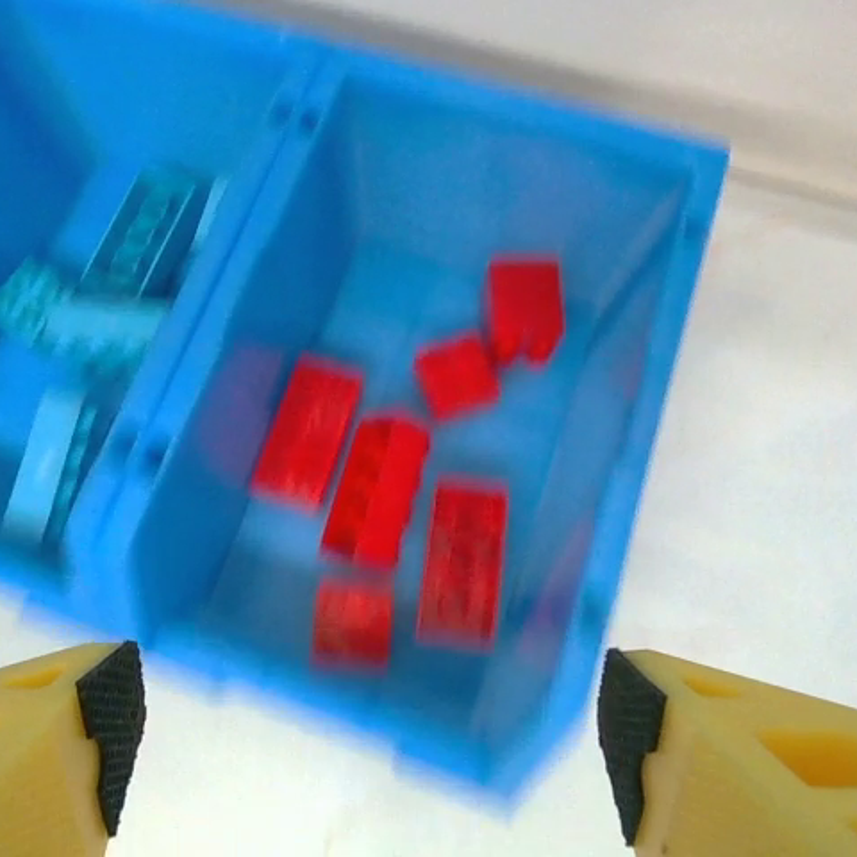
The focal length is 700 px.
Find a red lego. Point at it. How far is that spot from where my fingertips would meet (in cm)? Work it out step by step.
Where the fingertips would meet: at (372, 679), depth ≈ 9.4 cm
Red lego: at (320, 400), depth ≈ 31.6 cm
Forward = object depth − fingertip depth = 31.6 − 9.4 = 22.2 cm
Right of the fingertips ≈ -2.0 cm
Down from the fingertips ≈ -4.6 cm
Distance = √(forward² + right² + down²) = √(22.2² + (-2.0)² + (-4.6)²) = 22.8 cm
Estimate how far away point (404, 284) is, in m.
0.35
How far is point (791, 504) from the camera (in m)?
0.32
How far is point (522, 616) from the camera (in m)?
0.27
